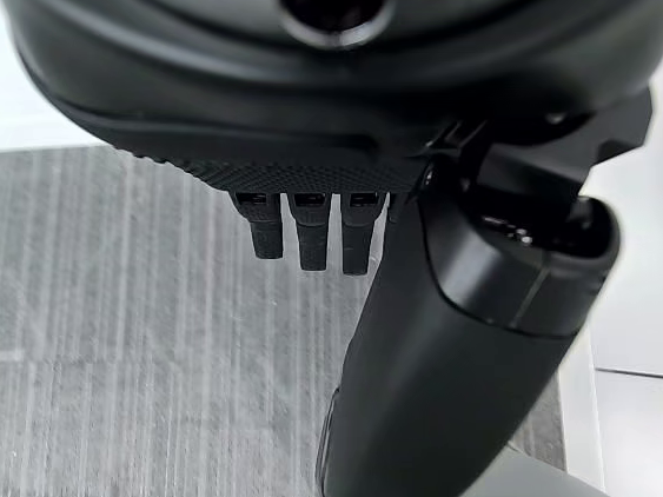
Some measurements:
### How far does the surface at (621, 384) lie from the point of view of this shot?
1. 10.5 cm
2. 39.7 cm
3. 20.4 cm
2.

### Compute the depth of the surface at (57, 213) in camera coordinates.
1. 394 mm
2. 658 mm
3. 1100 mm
2.

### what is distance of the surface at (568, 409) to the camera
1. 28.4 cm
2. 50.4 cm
2.

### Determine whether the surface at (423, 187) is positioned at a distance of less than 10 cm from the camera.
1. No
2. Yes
2.

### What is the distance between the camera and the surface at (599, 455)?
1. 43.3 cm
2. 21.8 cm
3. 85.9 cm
1.

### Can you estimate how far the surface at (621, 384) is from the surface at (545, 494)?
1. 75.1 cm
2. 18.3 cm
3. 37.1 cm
3.

